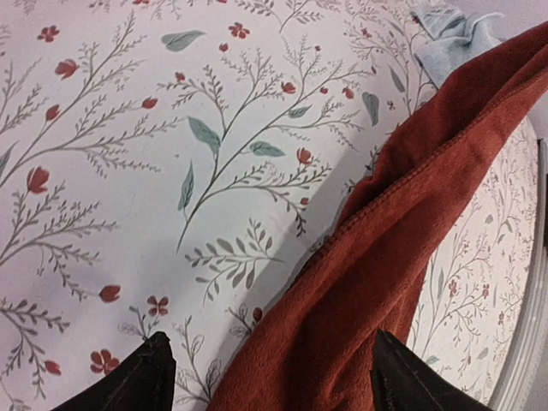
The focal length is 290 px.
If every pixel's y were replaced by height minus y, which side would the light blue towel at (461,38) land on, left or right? Right.
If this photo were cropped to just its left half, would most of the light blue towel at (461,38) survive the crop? No.
